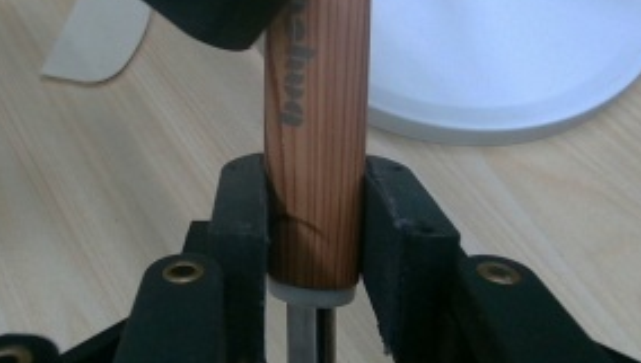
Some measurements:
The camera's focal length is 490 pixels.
<question>Measure how far the spot at <208, 213> and the wooden handle seen at <314, 107> are from each other. Report lengths in mm.</question>
<answer>about 125 mm</answer>
<question>Is the wooden handle seen at <314, 107> or the spot at <208, 213> the nearer one?</question>
<answer>the wooden handle seen at <314, 107></answer>
<question>How far apart are the spot at <310, 325> and the spot at <188, 294> in real space, point to point, in mm?</question>
<answer>about 34 mm</answer>
<question>Does the camera see the spot at <188, 294> from a shorter distance than the spot at <113, 192>?</question>
<answer>yes</answer>
<question>does the spot at <608, 158> sit further than 100 mm away from the lens</question>
<answer>yes</answer>
